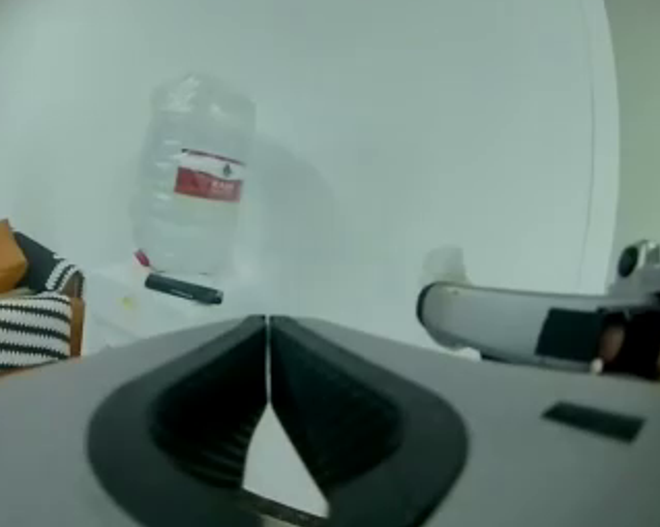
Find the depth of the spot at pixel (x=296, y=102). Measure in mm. 828 mm
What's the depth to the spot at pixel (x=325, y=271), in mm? 881 mm
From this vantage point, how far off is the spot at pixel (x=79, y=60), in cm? 91.4 cm
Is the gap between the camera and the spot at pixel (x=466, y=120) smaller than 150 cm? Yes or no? Yes
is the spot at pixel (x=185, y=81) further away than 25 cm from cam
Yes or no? Yes
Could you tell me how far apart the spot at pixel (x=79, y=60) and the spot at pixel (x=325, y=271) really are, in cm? 141.4 cm
